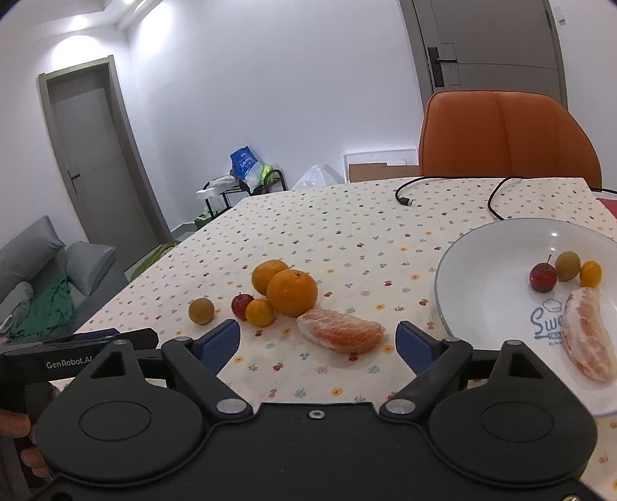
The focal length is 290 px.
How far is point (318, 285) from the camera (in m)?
0.28
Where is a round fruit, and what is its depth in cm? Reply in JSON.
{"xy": [292, 289], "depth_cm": 23.6}
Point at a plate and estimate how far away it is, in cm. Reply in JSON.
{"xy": [487, 301], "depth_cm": 19.7}
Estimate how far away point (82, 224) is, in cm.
188.8
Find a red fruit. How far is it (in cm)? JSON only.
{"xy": [543, 275], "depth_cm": 18.2}
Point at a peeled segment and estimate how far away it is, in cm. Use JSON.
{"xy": [337, 331], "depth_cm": 19.7}
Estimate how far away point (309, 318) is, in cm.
21.6
